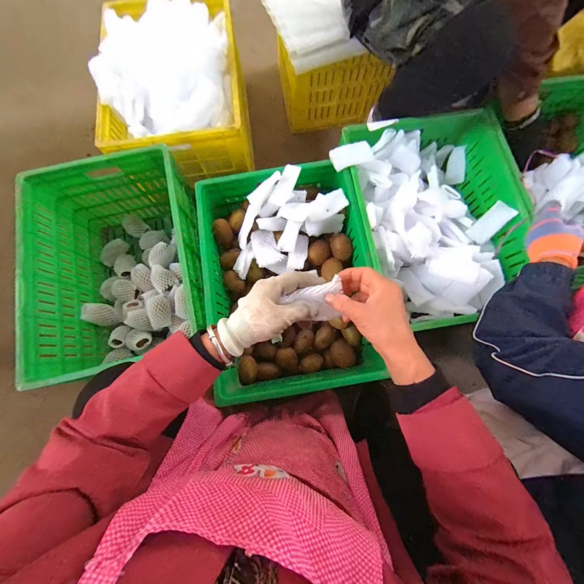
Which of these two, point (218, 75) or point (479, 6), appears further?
point (218, 75)

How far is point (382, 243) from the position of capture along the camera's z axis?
0.57 meters

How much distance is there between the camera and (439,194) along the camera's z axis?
24.30 inches

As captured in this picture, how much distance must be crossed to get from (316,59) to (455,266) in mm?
664

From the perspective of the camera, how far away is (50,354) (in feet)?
1.82

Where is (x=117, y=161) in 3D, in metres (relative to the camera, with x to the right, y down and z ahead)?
(-0.417, -0.312, 0.619)

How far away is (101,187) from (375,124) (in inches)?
27.77

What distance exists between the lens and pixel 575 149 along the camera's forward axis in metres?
0.71

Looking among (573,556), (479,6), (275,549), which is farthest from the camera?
(479,6)

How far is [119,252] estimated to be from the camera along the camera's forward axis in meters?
0.78

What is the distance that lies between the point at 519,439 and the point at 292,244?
0.52 metres

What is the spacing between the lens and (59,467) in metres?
0.23

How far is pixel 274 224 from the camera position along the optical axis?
590 mm

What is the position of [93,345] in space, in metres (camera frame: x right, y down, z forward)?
(-0.517, 0.138, 0.672)

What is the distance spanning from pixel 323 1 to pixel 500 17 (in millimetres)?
478

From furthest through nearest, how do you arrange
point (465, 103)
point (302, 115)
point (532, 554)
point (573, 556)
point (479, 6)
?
point (302, 115) → point (465, 103) → point (479, 6) → point (573, 556) → point (532, 554)

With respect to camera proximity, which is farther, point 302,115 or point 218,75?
point 302,115

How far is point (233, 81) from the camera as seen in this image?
66.3 cm

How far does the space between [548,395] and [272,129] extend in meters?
1.32

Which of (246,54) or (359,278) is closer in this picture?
(359,278)

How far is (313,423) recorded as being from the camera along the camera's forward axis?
1.641ft

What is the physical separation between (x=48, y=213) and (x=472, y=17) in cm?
104.7

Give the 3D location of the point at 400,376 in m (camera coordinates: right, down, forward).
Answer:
(0.117, 0.091, 0.278)
